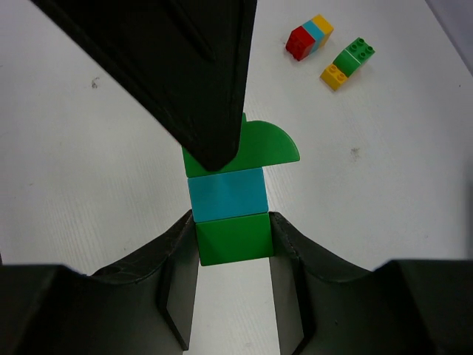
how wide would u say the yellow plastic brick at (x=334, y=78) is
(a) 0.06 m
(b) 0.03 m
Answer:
b
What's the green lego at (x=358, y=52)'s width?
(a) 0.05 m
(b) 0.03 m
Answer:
b
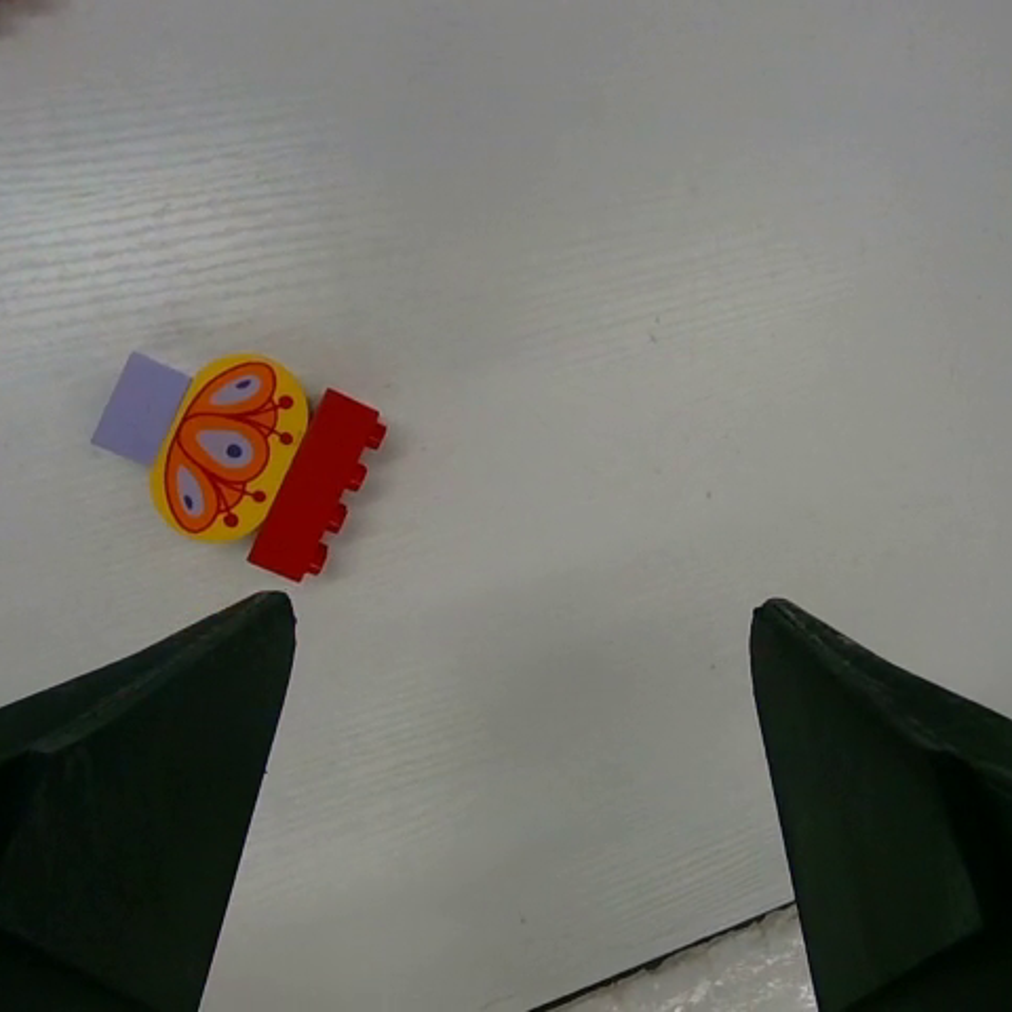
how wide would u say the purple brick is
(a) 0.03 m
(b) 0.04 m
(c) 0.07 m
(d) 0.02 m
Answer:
d
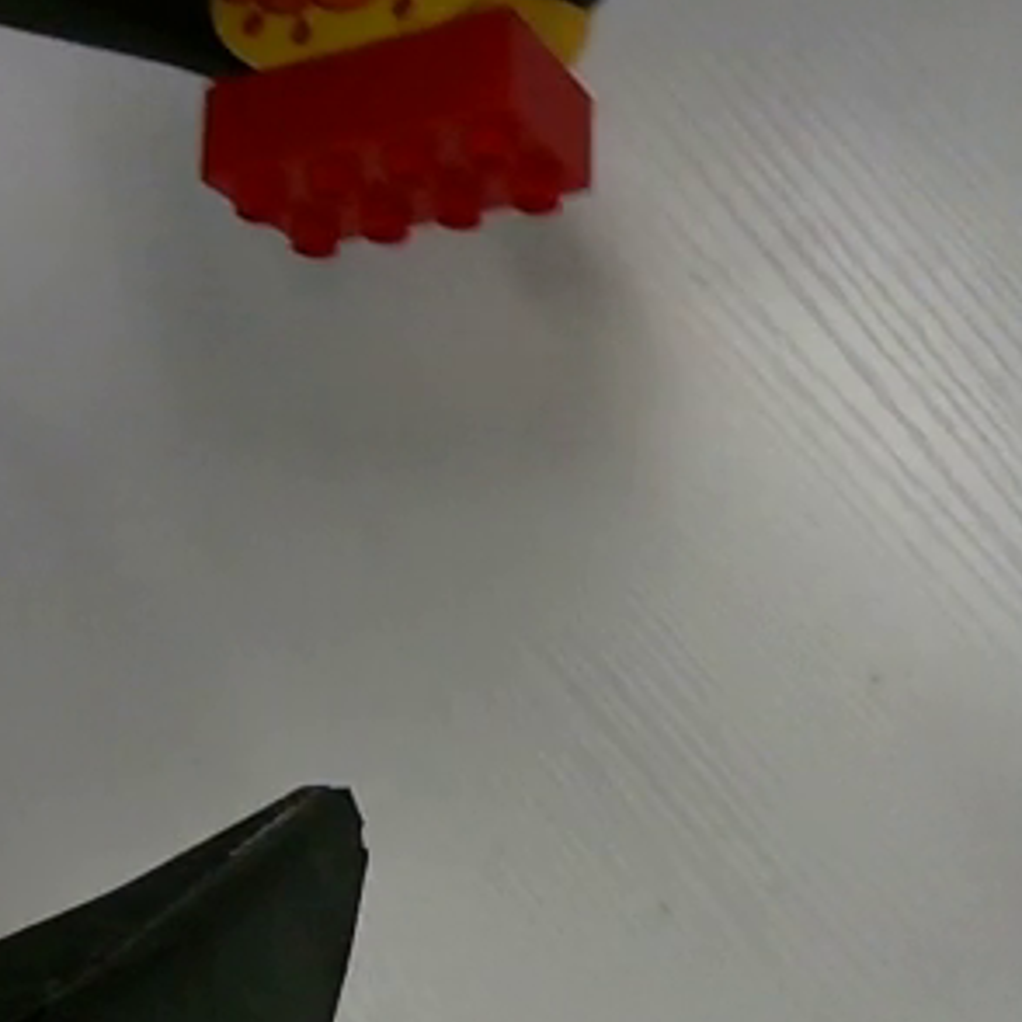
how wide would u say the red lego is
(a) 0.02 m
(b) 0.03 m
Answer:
b
